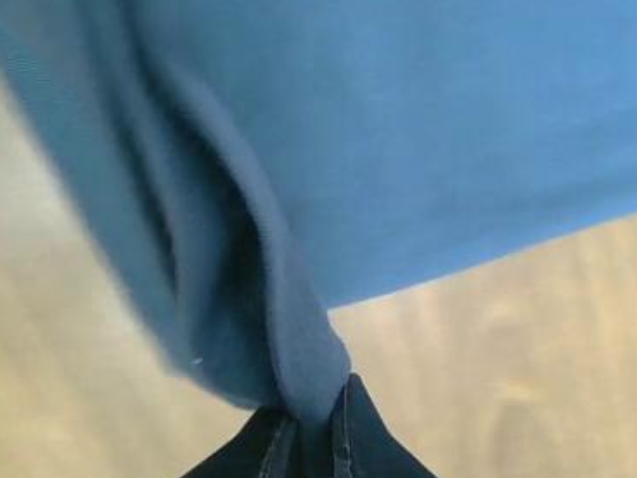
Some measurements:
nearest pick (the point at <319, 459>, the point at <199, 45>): the point at <319, 459>
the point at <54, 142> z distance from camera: 17.8 cm
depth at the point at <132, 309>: 19.8 cm
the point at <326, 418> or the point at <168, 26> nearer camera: the point at <326, 418>
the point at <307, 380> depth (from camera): 13.4 cm
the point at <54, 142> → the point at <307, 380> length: 9.4 cm
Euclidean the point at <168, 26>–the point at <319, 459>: 11.2 cm
